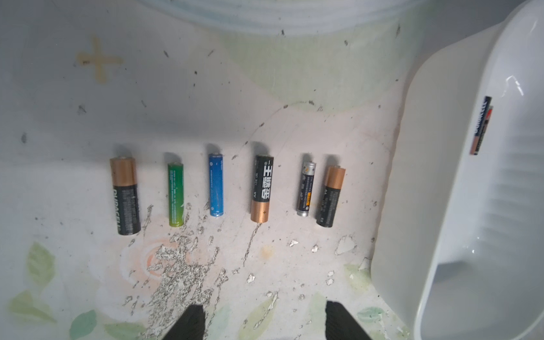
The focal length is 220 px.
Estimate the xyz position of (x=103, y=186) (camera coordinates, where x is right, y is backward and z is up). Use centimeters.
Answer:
(-11.4, -14.3, -1.1)

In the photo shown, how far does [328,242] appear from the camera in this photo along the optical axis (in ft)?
0.658

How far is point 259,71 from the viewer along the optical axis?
0.157 metres

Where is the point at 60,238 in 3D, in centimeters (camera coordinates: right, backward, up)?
(-14.4, -14.1, -4.3)

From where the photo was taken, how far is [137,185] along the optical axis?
14.8 cm

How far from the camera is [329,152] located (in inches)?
7.21

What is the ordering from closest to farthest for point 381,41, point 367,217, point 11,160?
point 11,160, point 381,41, point 367,217

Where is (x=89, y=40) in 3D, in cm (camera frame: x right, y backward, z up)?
(-10.7, -12.8, 7.1)

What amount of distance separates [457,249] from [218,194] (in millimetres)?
267

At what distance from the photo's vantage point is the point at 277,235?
0.185m

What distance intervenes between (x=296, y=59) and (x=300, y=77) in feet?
0.038

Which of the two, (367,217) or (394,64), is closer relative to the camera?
(394,64)

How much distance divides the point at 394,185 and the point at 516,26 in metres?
0.110

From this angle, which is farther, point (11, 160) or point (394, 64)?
point (394, 64)

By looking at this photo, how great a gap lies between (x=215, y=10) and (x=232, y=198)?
0.390 ft

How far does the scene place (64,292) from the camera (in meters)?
0.147

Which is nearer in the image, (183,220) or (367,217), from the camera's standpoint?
(183,220)

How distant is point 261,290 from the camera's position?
0.627ft

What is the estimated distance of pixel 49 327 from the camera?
0.486 feet

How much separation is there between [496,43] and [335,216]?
0.463ft

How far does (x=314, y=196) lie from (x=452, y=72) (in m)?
0.123

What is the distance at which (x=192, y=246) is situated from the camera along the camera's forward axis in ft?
0.547

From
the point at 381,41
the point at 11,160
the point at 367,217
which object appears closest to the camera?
the point at 11,160
